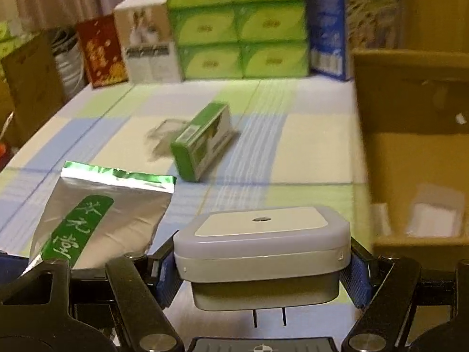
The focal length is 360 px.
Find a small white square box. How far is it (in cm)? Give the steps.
Location: (272, 258)
Edges: (176, 264), (350, 252)
Size in pixels = √((350 - 176)² + (264 - 252)²) = 174 px
Real size ≈ 5.4 cm
Depth = focal length · real size / size in pixels = 360 · 5.4 / 174 = 11.2 cm
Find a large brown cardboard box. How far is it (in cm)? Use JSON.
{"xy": [455, 122], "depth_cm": 46.9}
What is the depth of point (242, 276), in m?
0.105
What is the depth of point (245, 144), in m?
0.519
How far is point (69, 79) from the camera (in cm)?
148.7
